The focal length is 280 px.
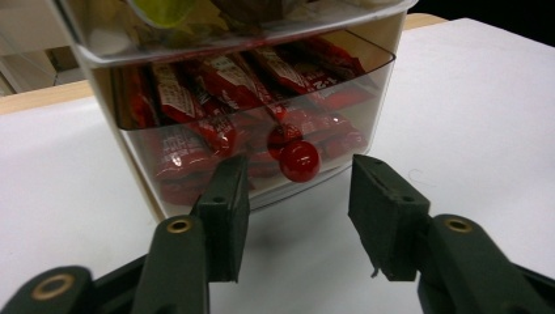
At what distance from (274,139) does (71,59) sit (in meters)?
2.011

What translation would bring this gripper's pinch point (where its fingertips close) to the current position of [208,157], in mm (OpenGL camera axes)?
(-40, 6, -10)

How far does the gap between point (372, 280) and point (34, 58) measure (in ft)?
6.166

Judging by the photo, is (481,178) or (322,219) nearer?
(322,219)

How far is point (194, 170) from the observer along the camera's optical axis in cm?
12.3

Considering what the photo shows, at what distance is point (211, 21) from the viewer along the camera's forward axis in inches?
3.59

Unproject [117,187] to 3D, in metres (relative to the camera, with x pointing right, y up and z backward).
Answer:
(-0.103, -0.020, -0.183)

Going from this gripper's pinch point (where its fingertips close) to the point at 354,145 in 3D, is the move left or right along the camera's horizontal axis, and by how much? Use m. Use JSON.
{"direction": "right", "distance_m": 0.033}

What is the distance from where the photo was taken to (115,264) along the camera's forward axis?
145mm

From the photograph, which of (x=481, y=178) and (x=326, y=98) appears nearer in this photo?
(x=326, y=98)

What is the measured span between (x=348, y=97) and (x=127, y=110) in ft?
0.316

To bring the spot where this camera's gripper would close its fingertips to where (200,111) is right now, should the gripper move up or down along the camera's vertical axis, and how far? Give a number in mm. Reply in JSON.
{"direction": "up", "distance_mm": 25}

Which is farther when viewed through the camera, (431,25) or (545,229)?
(431,25)

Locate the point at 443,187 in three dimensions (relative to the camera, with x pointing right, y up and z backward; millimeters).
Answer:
(106, -20, -179)

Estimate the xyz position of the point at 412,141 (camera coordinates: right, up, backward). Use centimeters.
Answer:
(10.3, 1.1, -21.2)

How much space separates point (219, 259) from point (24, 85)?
1.656 metres

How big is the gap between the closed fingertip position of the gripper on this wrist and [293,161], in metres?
0.007

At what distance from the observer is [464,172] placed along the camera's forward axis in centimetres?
18.9

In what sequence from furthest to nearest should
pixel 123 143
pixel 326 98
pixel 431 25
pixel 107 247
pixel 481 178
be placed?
pixel 431 25 > pixel 481 178 > pixel 107 247 > pixel 326 98 > pixel 123 143

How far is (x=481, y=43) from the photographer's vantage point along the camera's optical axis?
34.0cm

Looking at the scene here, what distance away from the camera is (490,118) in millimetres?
232

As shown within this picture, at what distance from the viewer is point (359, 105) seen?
14.4 cm

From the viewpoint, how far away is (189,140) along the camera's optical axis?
0.378ft

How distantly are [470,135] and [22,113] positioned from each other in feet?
1.231

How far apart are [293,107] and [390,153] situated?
0.110m

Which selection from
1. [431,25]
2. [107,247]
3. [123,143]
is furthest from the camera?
[431,25]

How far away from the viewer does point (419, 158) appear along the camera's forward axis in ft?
0.651
